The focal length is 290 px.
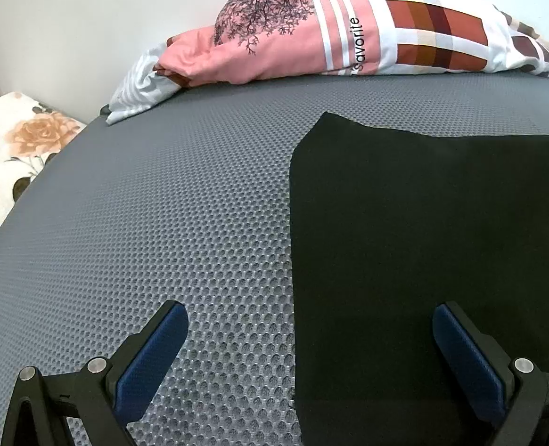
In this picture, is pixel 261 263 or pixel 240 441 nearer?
pixel 240 441

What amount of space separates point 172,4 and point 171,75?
0.190 metres

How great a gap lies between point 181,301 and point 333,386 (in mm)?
99

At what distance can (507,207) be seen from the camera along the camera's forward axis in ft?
0.400

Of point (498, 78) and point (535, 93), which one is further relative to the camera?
point (498, 78)

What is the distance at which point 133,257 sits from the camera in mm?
187

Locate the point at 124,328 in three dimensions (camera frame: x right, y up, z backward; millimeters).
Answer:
(-91, -62, -149)

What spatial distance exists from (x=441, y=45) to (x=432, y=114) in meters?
0.152

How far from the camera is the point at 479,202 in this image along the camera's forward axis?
0.131 meters

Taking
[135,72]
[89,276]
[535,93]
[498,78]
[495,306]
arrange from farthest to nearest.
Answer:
1. [135,72]
2. [498,78]
3. [535,93]
4. [89,276]
5. [495,306]

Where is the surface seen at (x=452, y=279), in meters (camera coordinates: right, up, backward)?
(0.078, -0.026, -0.109)

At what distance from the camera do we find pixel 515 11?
337 millimetres

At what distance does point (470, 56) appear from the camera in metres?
0.302

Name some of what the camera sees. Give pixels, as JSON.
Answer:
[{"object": "grey mesh mattress", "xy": [166, 206]}]

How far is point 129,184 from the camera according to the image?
0.262 meters

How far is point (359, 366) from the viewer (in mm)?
97

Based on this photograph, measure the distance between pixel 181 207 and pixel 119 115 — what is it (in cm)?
34.7

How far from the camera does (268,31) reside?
332mm
